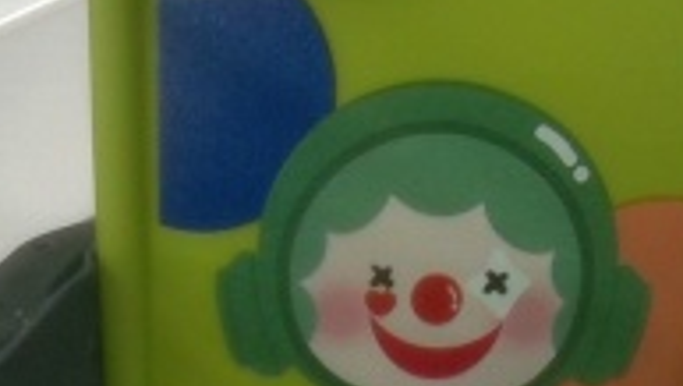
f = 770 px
Camera distance of pixel (628,196)? Round it. Tell me briefly. 7 cm or so.
I want to know how far pixel (422,111) is from the camera. Round it. Tell me briefly. That's 7 cm.
How far does pixel (302,161) lie from the point of view of this shot? Round it. Tell me briefly. Somewhere near 7 cm.
In three-dimensional space, how far apart are pixel (348,217) and pixel (628,210)? Round it. Tell me briefly. Close to 3 cm.
what is distance of pixel (348,217) to the camera
Round it. Tell me briefly. Roughly 8 cm from the viewpoint.
